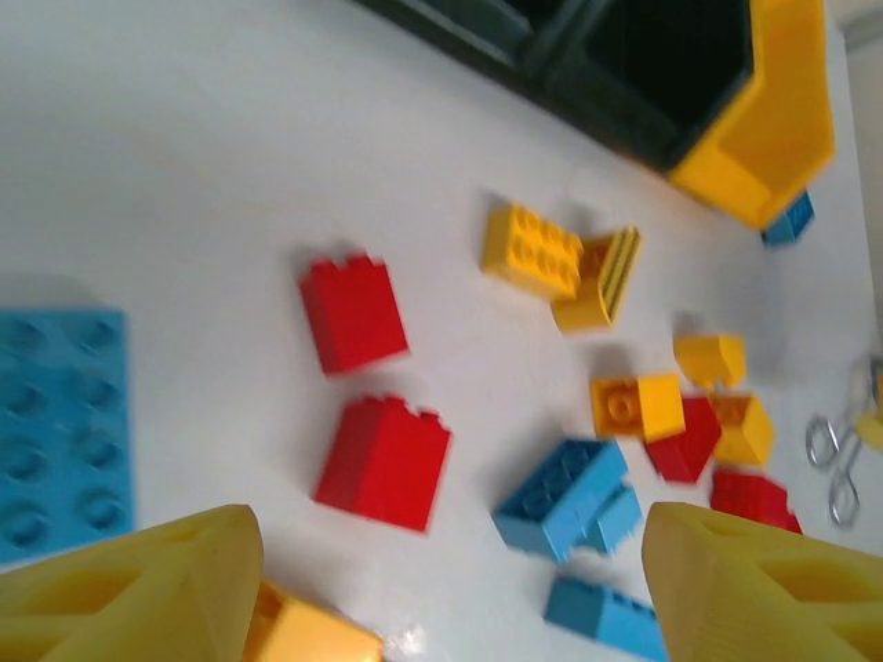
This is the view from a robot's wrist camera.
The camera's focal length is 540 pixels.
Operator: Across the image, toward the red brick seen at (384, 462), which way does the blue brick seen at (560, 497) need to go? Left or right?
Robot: left
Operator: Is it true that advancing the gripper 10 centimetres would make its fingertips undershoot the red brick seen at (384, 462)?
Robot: No.
